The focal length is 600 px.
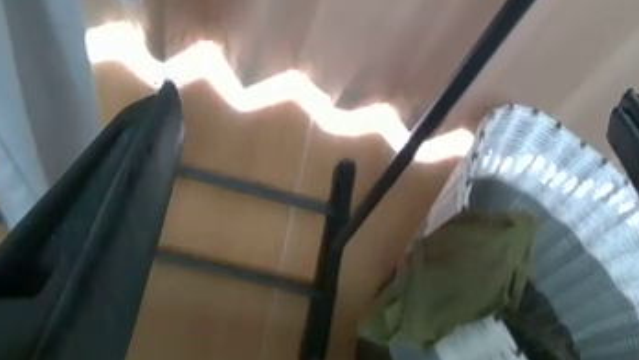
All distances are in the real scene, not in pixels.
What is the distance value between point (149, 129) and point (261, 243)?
0.877 metres

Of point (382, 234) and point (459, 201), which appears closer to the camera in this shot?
point (459, 201)

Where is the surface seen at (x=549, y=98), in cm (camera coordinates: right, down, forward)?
(41.7, -14.7, 103.3)

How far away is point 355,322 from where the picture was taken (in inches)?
39.32

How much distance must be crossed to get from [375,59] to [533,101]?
0.305 meters

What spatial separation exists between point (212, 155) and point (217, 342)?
0.310 meters

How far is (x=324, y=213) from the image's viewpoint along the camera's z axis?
1048mm

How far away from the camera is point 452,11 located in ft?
2.853

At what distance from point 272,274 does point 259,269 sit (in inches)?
0.90

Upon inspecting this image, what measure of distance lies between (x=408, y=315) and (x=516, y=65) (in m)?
0.540

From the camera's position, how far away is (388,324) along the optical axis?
0.668 meters

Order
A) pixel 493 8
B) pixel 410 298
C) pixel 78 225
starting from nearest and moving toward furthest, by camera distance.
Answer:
pixel 78 225
pixel 410 298
pixel 493 8

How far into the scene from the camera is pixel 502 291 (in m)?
0.569

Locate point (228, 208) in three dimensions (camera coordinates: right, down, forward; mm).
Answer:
(-149, 46, 1011)

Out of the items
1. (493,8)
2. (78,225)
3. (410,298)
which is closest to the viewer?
(78,225)

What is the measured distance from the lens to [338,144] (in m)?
1.106

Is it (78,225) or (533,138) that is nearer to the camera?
(78,225)

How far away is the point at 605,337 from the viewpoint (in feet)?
2.652

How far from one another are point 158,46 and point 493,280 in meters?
0.732

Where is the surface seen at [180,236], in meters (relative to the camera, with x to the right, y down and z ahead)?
(-0.219, 0.089, 0.977)

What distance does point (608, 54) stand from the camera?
913mm

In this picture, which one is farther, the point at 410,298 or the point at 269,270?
the point at 269,270

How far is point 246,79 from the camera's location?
1.080m
